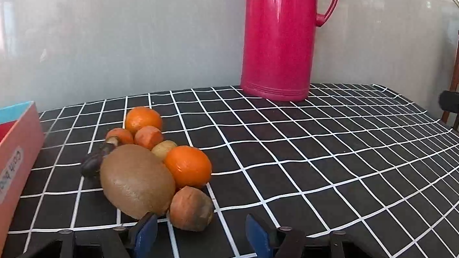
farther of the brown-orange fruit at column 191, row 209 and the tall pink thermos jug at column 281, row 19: the tall pink thermos jug
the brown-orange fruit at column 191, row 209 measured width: 3 cm
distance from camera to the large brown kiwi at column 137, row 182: 16 cm
